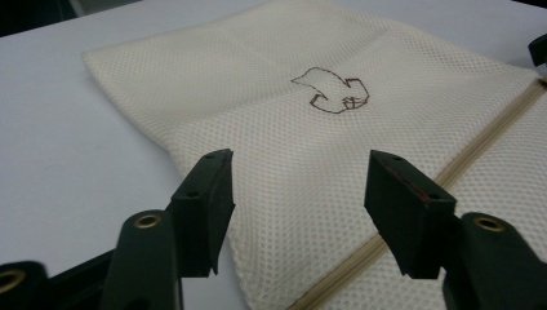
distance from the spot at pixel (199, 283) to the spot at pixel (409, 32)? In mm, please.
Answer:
approximately 325 millimeters
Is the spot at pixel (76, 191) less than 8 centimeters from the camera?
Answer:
no
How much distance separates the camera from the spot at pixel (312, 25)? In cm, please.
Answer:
approximately 33.2 centimeters
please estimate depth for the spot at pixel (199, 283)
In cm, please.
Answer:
approximately 14.8 centimeters
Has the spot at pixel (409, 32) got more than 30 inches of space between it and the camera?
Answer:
no
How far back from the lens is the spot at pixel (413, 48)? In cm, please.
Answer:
approximately 29.8 centimeters
